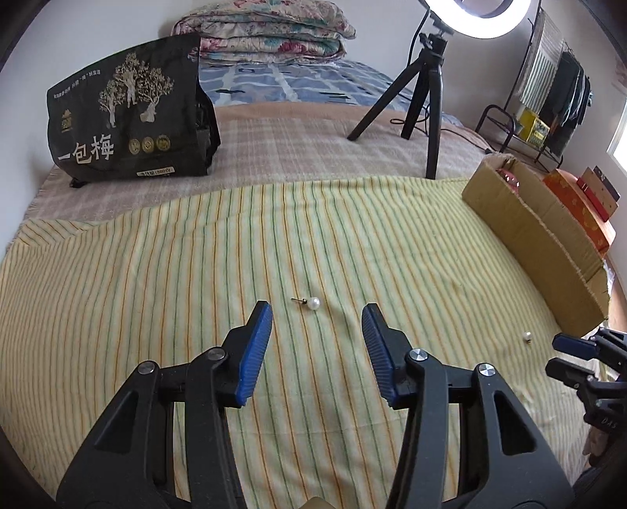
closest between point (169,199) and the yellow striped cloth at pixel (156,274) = the yellow striped cloth at pixel (156,274)
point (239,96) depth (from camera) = 42.6 centimetres
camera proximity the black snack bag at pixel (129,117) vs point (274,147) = the black snack bag at pixel (129,117)
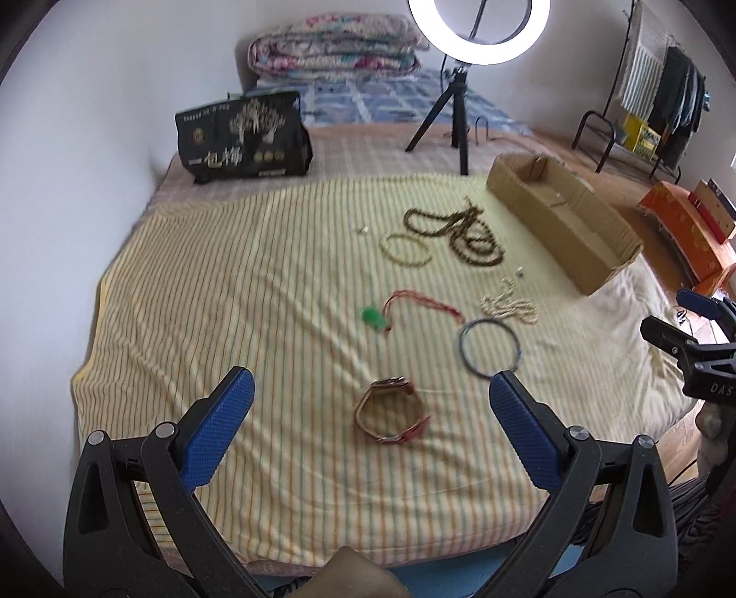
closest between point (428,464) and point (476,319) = point (428,464)
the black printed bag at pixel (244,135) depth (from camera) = 37.7 centimetres
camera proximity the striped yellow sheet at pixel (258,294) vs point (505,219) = the striped yellow sheet at pixel (258,294)
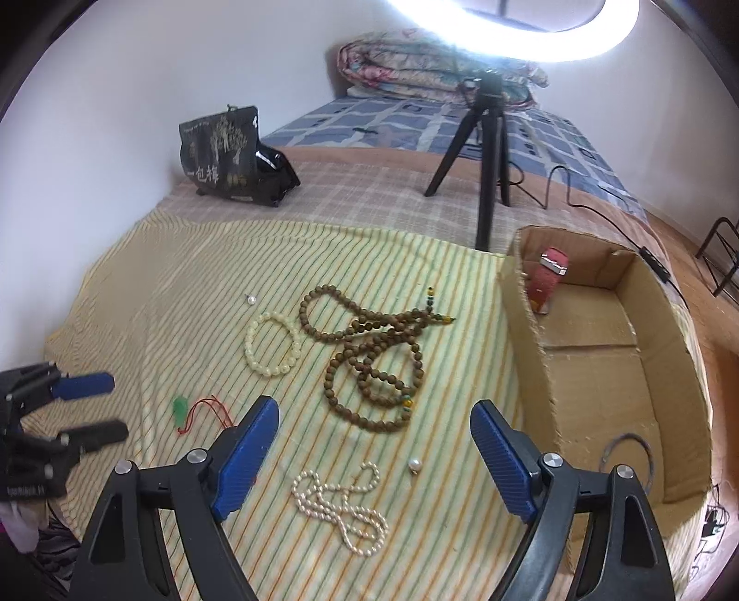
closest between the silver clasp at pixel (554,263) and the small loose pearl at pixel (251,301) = the silver clasp
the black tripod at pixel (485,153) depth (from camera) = 23.5 centimetres
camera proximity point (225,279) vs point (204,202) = point (225,279)
